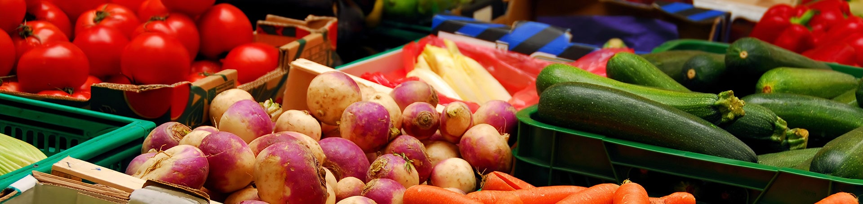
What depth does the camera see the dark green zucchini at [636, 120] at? 69.5 cm
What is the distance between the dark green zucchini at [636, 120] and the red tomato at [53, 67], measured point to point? 51.4 cm
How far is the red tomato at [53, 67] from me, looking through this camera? 73.8 cm
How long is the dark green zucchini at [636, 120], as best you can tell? 19.0 cm
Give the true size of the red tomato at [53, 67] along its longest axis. 6.4 cm
